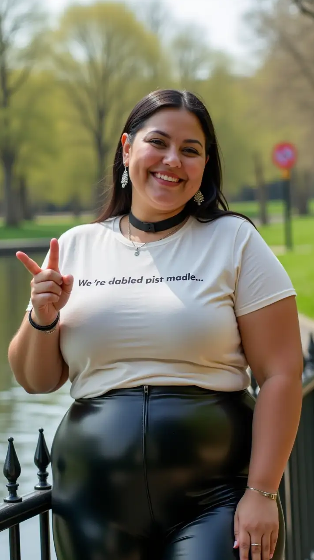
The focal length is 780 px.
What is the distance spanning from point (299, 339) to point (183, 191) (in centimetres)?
55

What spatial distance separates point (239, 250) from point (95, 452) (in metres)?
0.66

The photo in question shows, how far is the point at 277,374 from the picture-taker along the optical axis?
207cm

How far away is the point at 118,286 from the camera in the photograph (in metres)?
2.18

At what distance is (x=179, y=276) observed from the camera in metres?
2.15

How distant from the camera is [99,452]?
2060 mm

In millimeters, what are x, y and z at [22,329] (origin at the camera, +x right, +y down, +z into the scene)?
(-387, 143, 2259)

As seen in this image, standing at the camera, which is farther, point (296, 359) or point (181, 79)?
point (181, 79)

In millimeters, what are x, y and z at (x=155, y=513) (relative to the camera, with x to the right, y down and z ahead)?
(-4, 597, 2001)

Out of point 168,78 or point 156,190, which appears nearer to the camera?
point 156,190

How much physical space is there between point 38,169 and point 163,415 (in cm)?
3950

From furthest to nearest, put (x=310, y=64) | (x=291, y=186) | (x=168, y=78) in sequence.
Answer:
(x=291, y=186) → (x=168, y=78) → (x=310, y=64)

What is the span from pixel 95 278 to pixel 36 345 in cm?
26

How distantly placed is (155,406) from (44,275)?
1.52 feet

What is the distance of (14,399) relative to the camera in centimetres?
792

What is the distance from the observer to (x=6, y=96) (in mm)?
40628

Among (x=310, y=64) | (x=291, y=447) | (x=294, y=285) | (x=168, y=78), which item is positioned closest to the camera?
(x=291, y=447)

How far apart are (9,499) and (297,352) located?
0.87 meters

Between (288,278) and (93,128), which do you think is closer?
(288,278)

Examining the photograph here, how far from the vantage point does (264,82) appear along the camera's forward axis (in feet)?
95.8

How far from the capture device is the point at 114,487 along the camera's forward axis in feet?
6.64

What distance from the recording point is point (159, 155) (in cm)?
226

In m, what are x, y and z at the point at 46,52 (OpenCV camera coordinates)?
(-5.55, -11.44, 39.32)
